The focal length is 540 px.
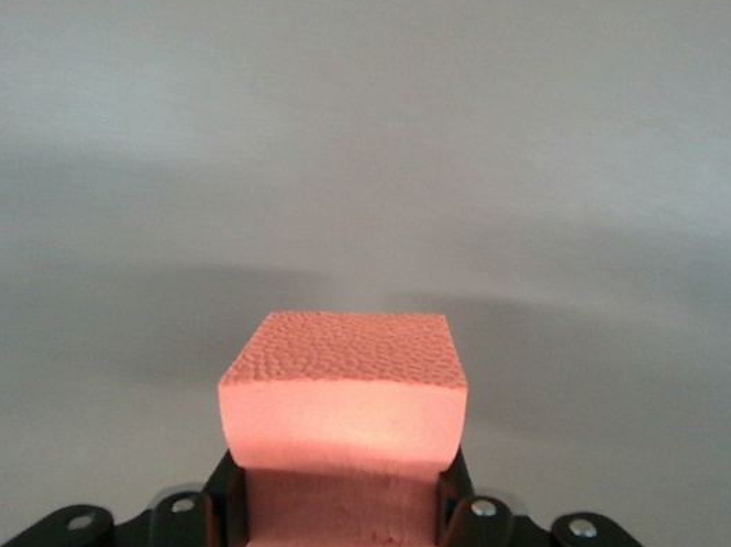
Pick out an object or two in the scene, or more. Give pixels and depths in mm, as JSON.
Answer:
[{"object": "orange block", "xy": [343, 403], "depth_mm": 134}]

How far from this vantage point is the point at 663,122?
273 mm

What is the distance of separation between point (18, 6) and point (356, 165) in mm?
191

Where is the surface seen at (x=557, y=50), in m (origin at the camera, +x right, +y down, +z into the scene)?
(0.098, -0.113, 0.270)

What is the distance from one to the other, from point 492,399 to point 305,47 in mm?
215

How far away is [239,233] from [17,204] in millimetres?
124

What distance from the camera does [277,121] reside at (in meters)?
0.283

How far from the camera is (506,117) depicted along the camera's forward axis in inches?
10.90

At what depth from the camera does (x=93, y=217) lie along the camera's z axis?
0.297 metres

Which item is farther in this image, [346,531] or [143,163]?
[143,163]

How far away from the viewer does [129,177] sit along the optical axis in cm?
29.2

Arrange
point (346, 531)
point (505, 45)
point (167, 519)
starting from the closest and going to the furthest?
1. point (167, 519)
2. point (346, 531)
3. point (505, 45)

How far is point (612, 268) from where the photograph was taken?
28.7 centimetres

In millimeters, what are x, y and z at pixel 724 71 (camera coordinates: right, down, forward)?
(183, -103, 267)

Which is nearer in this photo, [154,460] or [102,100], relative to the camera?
[102,100]

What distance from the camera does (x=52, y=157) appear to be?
293 mm

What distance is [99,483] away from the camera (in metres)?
0.325

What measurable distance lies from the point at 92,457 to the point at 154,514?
247 mm
